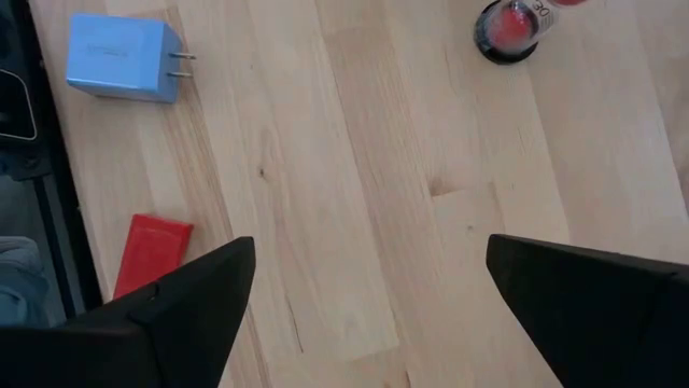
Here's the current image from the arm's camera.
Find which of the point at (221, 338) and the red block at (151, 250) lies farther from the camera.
red block at (151, 250)

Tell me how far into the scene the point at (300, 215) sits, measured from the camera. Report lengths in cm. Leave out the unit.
24.4

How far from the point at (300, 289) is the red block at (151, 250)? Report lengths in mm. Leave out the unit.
100

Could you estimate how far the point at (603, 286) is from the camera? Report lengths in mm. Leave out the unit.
67

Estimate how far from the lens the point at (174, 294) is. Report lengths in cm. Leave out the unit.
6.9

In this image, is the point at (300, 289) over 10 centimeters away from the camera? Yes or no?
yes

